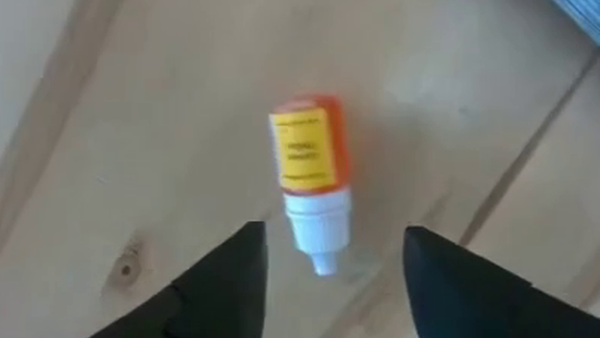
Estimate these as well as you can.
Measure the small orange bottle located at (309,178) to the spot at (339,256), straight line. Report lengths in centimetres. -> 3.5
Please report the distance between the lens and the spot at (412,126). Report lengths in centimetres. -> 13.6
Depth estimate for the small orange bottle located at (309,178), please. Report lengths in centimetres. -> 12.0
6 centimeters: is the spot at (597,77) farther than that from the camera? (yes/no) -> yes
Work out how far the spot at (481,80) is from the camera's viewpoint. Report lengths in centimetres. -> 13.3
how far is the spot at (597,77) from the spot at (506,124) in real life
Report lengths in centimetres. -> 2.7
